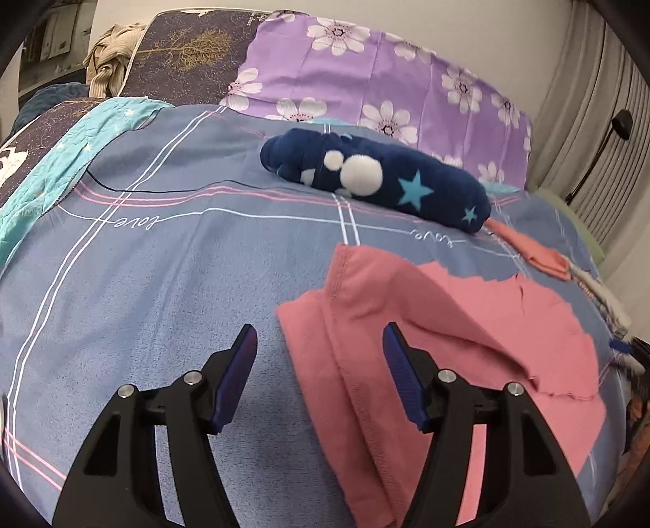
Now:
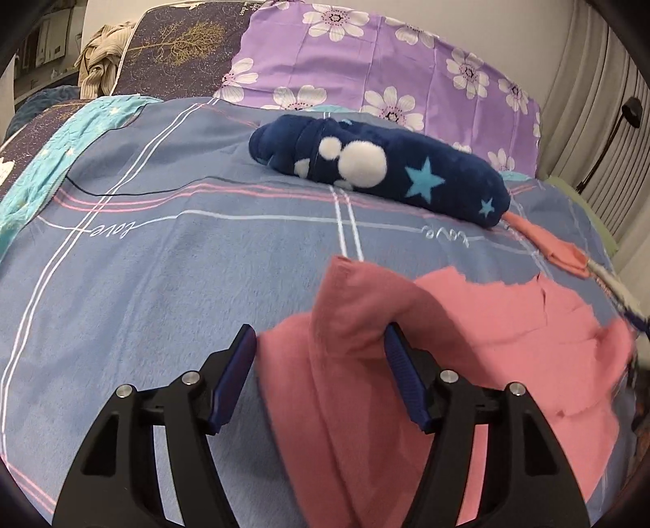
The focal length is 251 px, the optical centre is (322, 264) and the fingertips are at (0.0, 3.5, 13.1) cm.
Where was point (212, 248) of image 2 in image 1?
[236, 240]
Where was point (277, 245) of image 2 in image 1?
[292, 239]
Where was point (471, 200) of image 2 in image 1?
[455, 208]
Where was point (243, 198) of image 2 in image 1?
[259, 200]
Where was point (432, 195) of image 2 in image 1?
[421, 203]
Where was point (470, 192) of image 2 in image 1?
[455, 201]
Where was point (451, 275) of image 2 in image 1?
[436, 268]
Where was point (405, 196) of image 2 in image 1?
[397, 204]
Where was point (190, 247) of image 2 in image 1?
[217, 238]
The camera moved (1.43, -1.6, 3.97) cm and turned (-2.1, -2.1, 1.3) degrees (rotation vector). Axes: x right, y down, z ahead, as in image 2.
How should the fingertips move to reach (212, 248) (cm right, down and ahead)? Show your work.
Match in image 1: (236, 240)
Lens distortion: too large to triangulate
Depth ≈ 17.7 cm
Right of the camera ≈ -8.4 cm
Down from the camera ≈ -1.2 cm
From the fingertips = (right, down, depth) - fingertips = (-8.4, -1.2, 17.7) - (0.0, 3.5, 13.1) = (-8.4, -4.7, 4.6) cm
Between the fingers? no
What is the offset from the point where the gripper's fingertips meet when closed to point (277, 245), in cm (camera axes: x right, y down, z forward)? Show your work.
Match in image 1: (292, 239)
Lens distortion: small
Corrected for the turn = (292, 239) rotated by (2.1, 2.1, -1.3) degrees = (301, 230)
Disparity in x = 301 - 277 = 24 px
Pixels from centre = 301 - 322 = -21 px
Depth = (focal length · move right - pixels from centre · move ahead) / disparity = (251 · 1.43 - (-21) · 3.97) / 24 = (358.93 - (-83.37)) / 24 = 442.3 / 24 = 18.4 cm
Right of the camera = (x - centre x) · depth / focal length = (277 - 322) · 18.4 / 251 = -3.3 cm
Down from the camera = (y - centre y) · depth / focal length = (245 - 264) · 18.4 / 251 = -1.4 cm
From the fingertips = (right, down, depth) - fingertips = (-3.3, -1.4, 18.4) - (0.0, 3.5, 13.1) = (-3.3, -4.9, 5.3) cm
Between the fingers? no
